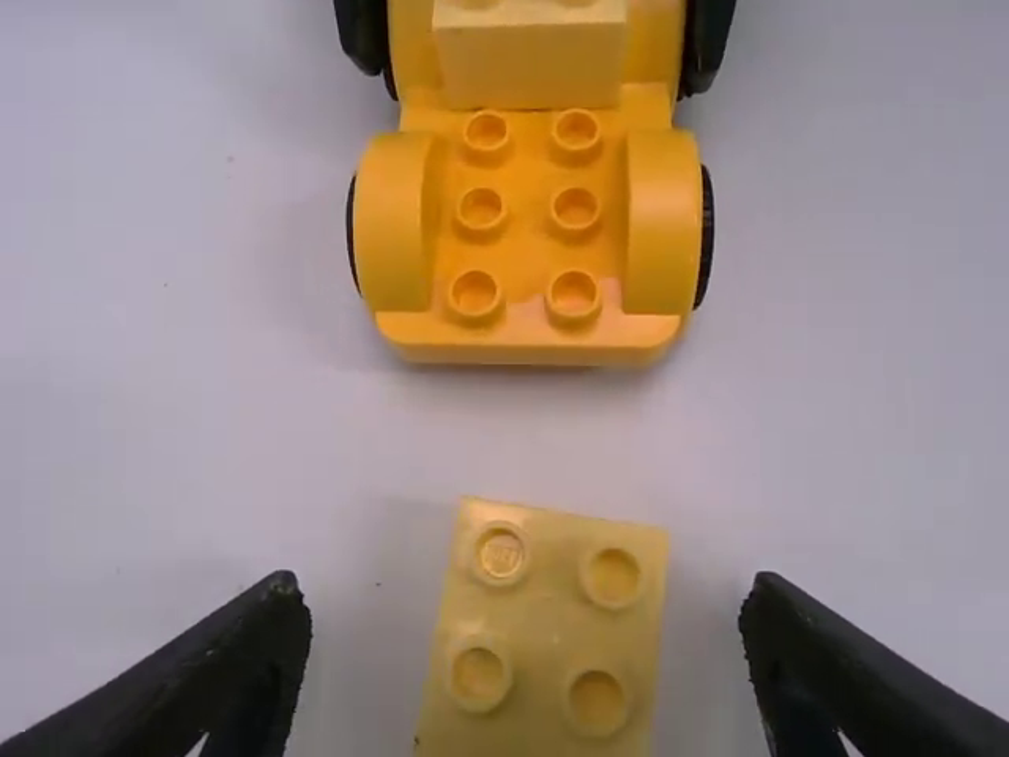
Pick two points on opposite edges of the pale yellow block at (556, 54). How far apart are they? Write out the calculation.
True size ≈ 3.2 cm
Endpoints: (439, 54), (625, 54)
Apparent size = 625 − 439 = 186 px
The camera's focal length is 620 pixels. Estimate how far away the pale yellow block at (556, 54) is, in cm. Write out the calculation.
Depth = focal length × true size ÷ apparent size = 620 × 3.2 ÷ 186 = 10.7 cm
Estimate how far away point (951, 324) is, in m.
0.12
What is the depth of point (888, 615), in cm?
10.4
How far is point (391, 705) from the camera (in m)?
0.10
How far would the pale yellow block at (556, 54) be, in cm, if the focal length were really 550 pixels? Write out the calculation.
Depth = focal length × true size ÷ apparent size = 550 × 3.2 ÷ 186 = 9.5 cm
